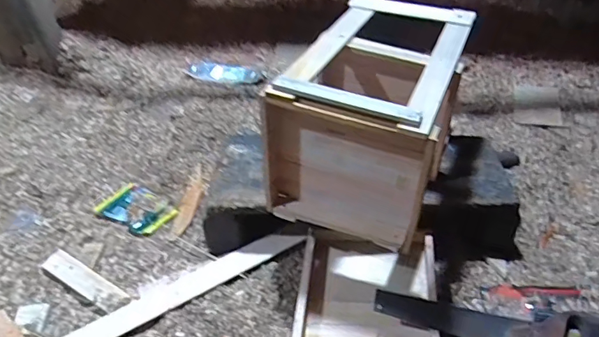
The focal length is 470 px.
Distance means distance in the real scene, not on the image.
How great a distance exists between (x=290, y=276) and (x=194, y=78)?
627mm

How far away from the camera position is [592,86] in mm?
1149

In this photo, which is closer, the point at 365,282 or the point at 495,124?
the point at 365,282

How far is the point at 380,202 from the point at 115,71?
33.06 inches

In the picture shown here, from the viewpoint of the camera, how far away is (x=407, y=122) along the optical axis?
1.720 feet

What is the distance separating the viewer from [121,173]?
3.213ft

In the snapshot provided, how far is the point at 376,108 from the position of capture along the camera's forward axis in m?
0.537

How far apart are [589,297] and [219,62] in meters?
0.965

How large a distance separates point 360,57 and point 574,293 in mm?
512

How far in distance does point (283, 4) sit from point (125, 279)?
2.517ft

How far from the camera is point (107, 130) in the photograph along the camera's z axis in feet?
3.525

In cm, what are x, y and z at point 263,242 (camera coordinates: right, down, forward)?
(-5.8, 12.4, 79.1)

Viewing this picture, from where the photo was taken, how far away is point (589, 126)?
1067mm

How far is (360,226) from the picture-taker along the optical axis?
0.665 m

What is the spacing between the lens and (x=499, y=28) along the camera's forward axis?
1.164 metres

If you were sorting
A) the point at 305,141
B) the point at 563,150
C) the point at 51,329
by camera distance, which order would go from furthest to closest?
the point at 563,150, the point at 51,329, the point at 305,141

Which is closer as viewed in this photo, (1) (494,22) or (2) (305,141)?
(2) (305,141)

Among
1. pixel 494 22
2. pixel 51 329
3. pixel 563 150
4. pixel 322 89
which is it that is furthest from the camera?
pixel 494 22

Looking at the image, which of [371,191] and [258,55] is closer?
[371,191]

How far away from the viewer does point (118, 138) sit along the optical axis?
1.054 metres

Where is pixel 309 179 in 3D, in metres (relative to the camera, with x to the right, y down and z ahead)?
(0.015, 0.016, 0.670)

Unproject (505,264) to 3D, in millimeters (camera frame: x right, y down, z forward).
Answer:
(352, 164, 771)

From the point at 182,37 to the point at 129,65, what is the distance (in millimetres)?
193
